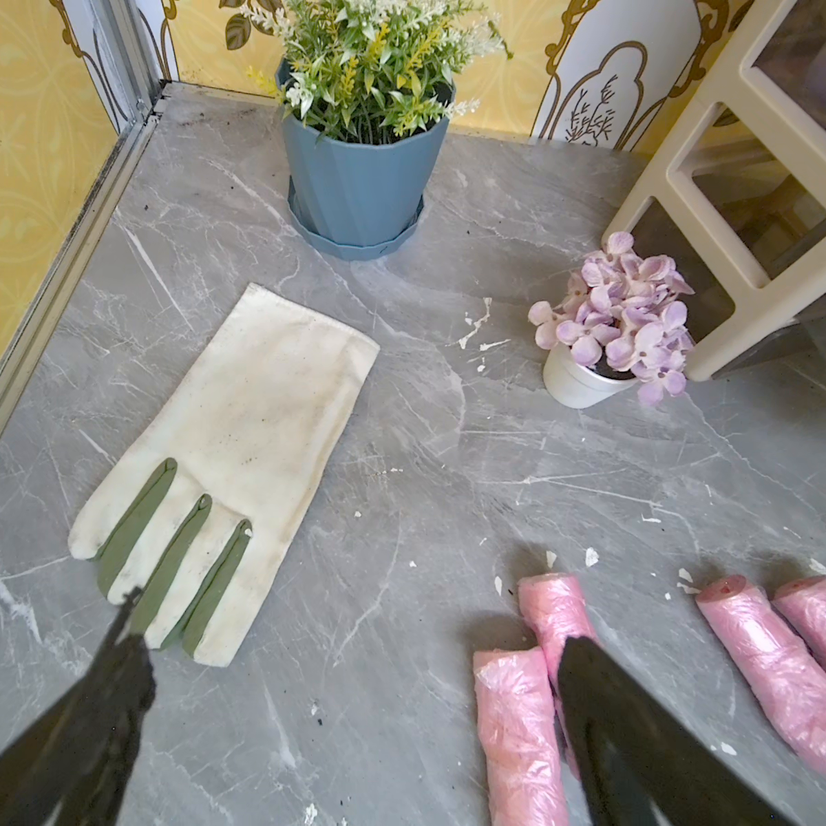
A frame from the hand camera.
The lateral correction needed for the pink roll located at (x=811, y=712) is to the right.
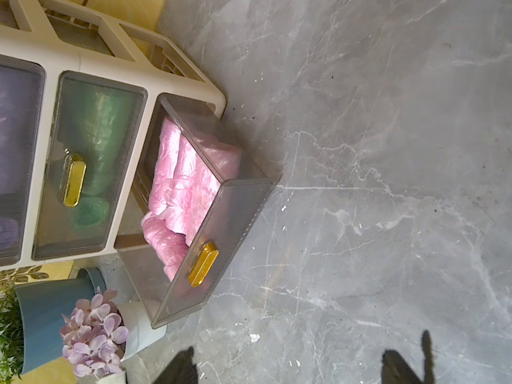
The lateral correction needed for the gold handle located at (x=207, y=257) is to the left.
